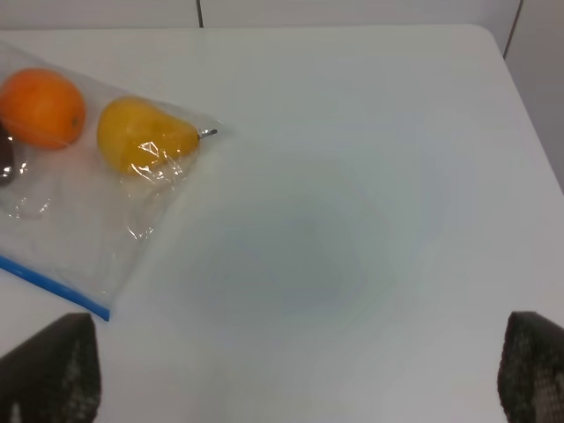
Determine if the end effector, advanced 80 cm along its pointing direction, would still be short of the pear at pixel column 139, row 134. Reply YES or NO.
NO
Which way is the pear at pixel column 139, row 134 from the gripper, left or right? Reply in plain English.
To center on the pear at pixel column 139, row 134, the arm must translate left.
